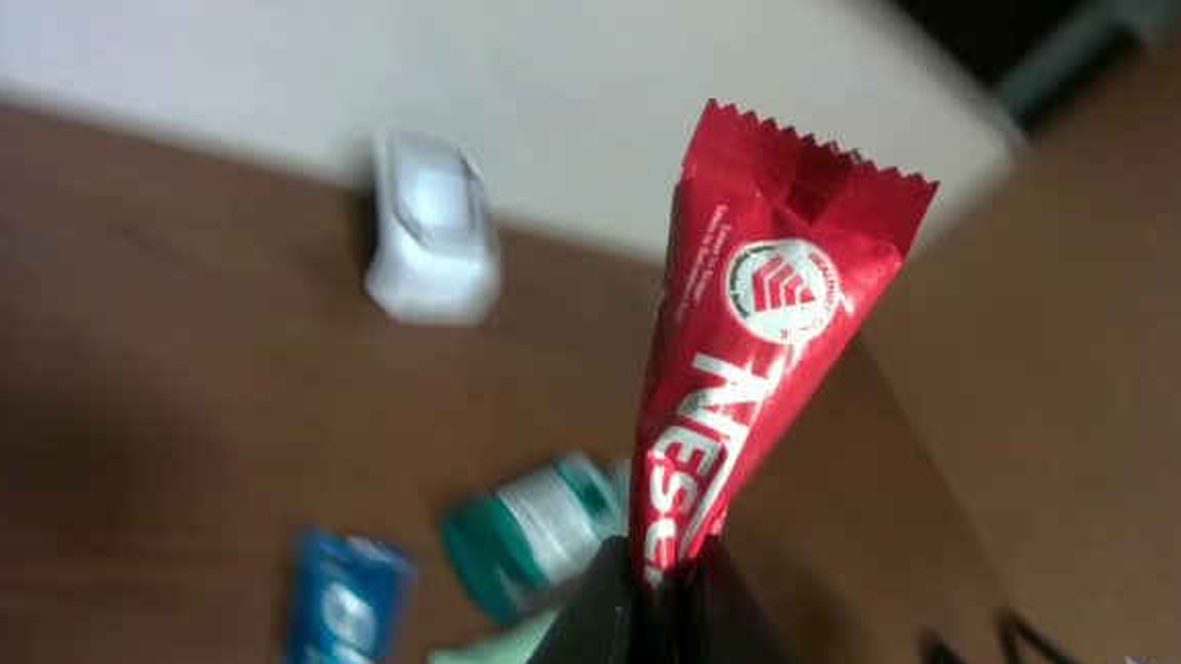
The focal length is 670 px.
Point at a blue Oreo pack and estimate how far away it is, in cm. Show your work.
Position in the image: (353, 572)
Edges: (291, 615), (391, 627)
Size in pixels = sqrt((391 - 291)^2 + (627 - 615)^2) = 101 px
Real size ≈ 5.4 cm
Depth = focal length * real size / size in pixels = 670 * 5.4 / 101 = 35.8 cm
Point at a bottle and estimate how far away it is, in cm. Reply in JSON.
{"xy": [527, 531], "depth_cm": 45.8}
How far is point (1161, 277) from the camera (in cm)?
81.0
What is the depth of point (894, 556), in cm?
80.3
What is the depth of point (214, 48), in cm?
46.1
